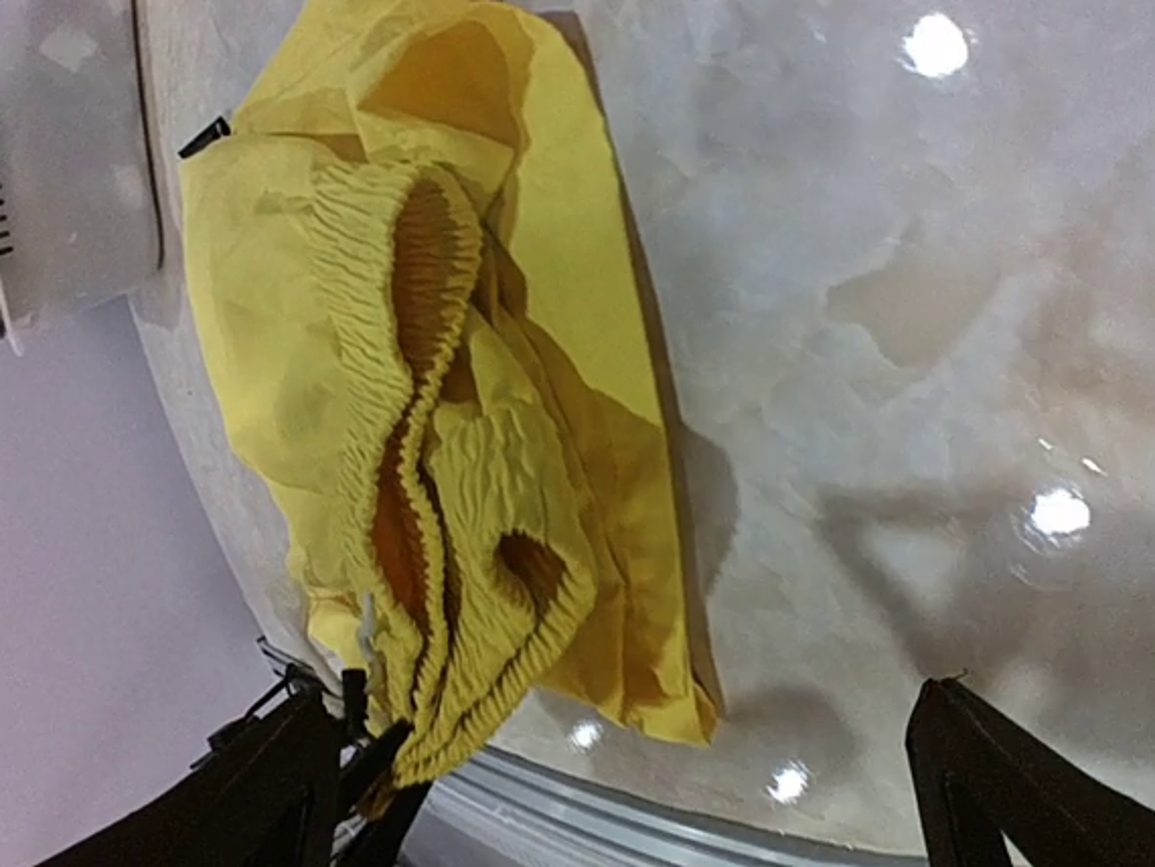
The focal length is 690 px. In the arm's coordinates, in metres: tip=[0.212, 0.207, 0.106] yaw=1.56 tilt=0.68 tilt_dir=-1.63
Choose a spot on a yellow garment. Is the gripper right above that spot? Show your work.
Yellow garment: at (418, 306)
Going straight down, the gripper lands at: (868, 470)
Gap right in the image ~ -0.119 m
Gap up in the image ~ 0.031 m
Image right, in the arm's axes = (cos(yaw), sin(yaw)) = (cos(1.56), sin(1.56)) = (0.011, 1.000)
Image up, in the arm's axes = (-sin(yaw), cos(yaw)) = (-1.000, 0.011)
Move = gap right * image right + gap up * image up = -0.119 * (0.011, 1.000) + 0.031 * (-1.000, 0.011) = (-0.032, -0.119) m
New position = tip + move = (0.212, 0.207) + (-0.032, -0.119) = (0.180, 0.088) m
Length of the move = sqrt((-0.032)**2 + (-0.119)**2) = 0.123 m
Lined up (within 0.02 m)? 0.123 >= 0.02, so no
